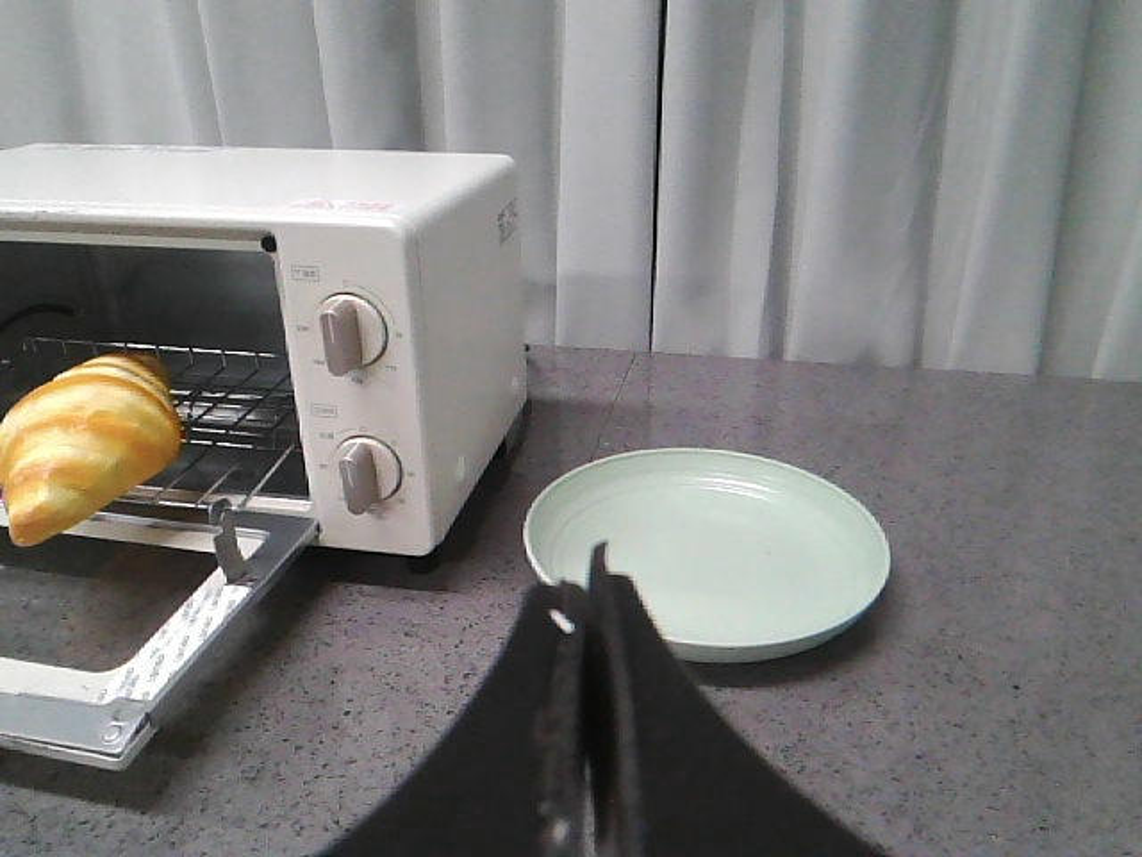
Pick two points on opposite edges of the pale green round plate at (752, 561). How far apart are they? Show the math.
True span ≈ 18.9 cm
Edges: (529, 555), (889, 555)
Span in pixels = 889 − 529 = 360 px
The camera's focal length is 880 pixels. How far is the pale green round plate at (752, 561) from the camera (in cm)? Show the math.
Distance = focal length × true span / span in pixels = 880 × 18.9 / 360 = 46.2 cm
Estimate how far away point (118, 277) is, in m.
0.650
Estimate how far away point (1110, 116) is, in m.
0.670
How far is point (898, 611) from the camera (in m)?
0.462
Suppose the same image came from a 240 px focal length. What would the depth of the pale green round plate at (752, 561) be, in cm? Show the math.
Distance = focal length × true span / span in pixels = 240 × 18.9 / 360 = 12.6 cm
